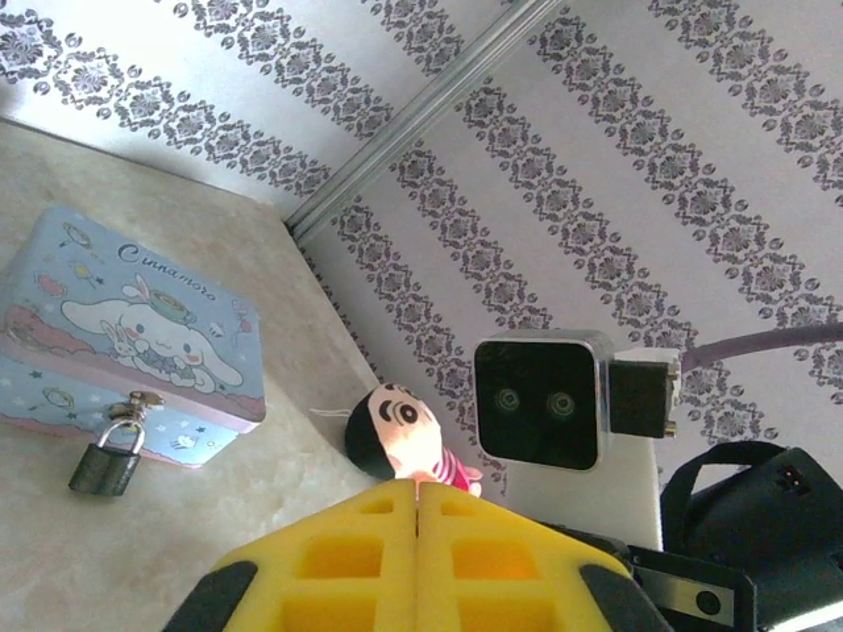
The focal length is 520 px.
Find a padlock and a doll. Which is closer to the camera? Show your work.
Padlock: pixel (103, 473), depth ~ 32.1 cm
Doll: pixel (393, 433), depth ~ 52.5 cm
Comparison: 32.1 < 52.5
Answer: padlock
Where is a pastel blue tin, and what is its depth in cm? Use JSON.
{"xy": [107, 321], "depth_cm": 32.4}
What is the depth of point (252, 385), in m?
0.398
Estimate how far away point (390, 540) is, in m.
0.070
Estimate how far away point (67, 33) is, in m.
0.443
